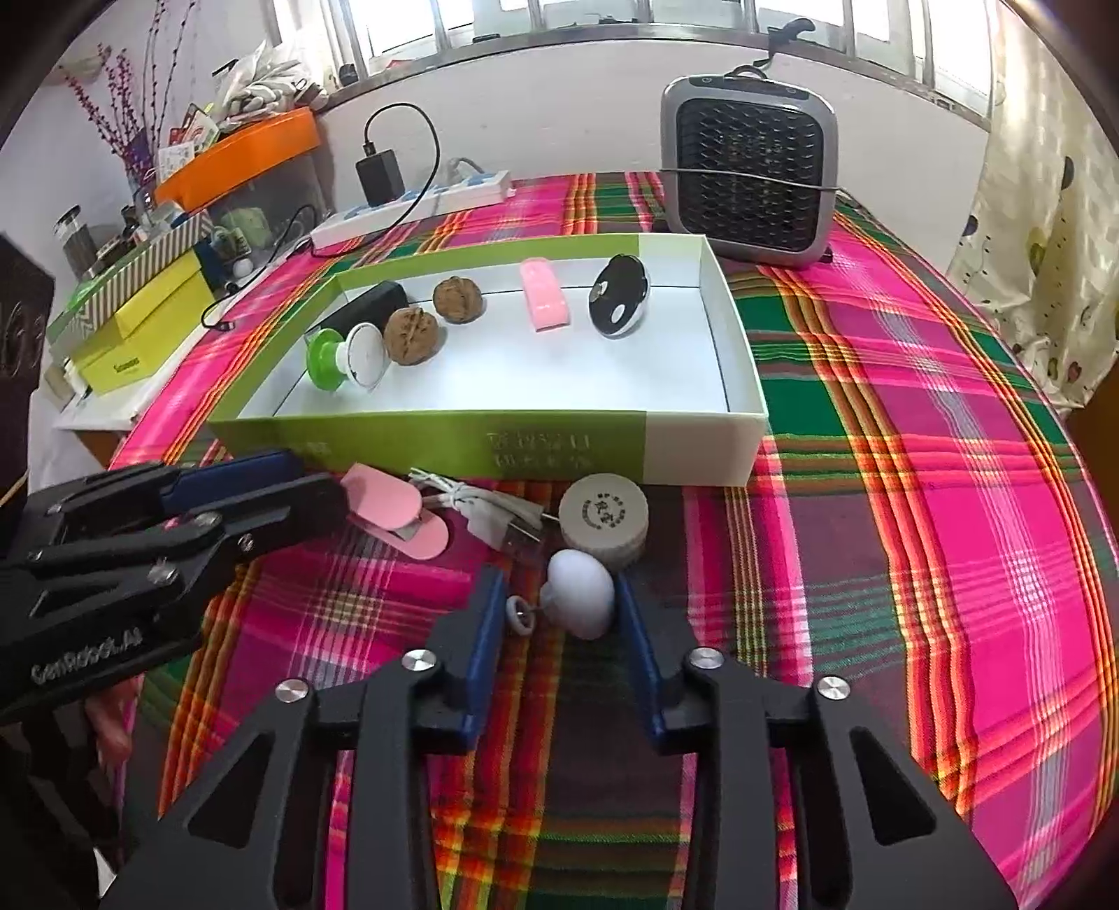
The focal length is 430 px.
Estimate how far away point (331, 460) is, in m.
0.163
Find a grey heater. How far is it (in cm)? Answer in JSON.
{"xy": [752, 176], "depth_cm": 19.6}
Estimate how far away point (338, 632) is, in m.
0.127
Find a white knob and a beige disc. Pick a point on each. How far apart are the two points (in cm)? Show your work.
White knob: pixel (581, 592), depth ≈ 10.6 cm
Beige disc: pixel (606, 519), depth ≈ 12.3 cm
Gap across the image ≈ 1.9 cm
Depth gap = 12.3 - 10.6 = 1.7 cm
Straight-line distance = √(gap across the image² + depth gap²) = √(1.9² + 1.7²) = 2.5 cm
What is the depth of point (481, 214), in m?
0.377
